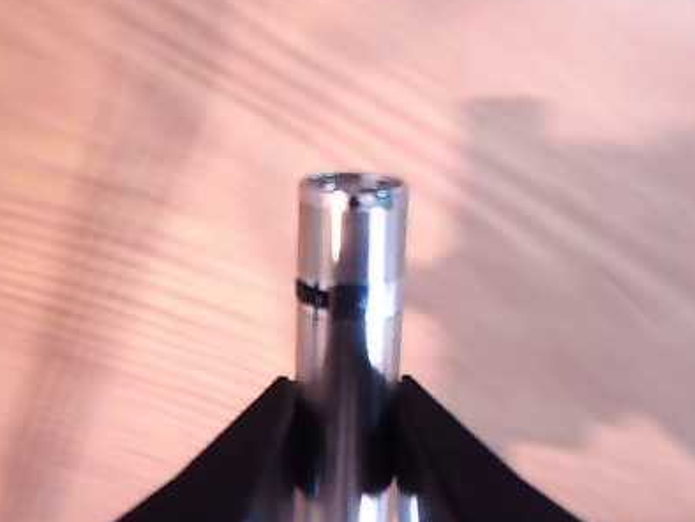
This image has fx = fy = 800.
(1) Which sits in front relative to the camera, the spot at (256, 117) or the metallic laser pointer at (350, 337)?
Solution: metallic laser pointer at (350, 337)
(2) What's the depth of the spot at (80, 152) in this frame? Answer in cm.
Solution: 19.2
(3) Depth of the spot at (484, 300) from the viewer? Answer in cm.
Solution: 17.9
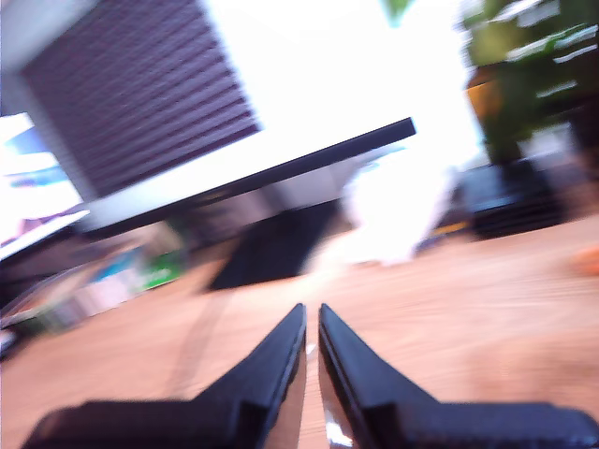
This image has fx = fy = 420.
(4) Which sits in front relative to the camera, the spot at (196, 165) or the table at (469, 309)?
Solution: table at (469, 309)
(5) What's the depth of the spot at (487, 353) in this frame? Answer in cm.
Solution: 29.4
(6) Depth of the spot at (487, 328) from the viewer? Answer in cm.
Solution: 31.2
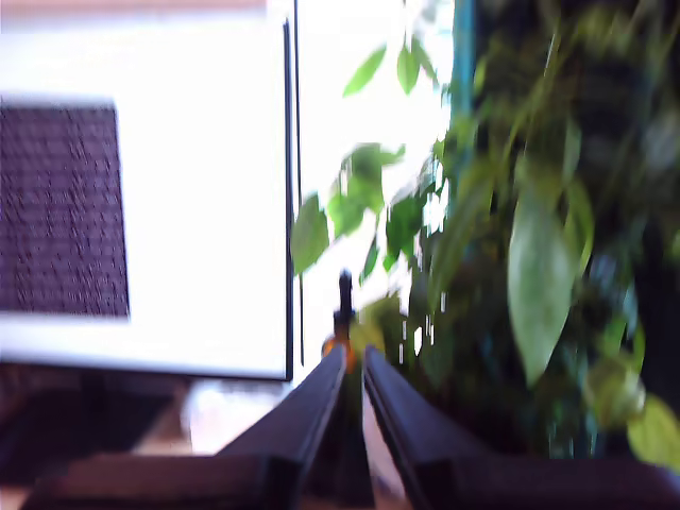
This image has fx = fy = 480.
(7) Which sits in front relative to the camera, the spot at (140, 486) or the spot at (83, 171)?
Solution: spot at (140, 486)
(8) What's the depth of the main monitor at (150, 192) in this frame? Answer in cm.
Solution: 43.7
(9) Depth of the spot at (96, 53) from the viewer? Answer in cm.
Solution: 41.8
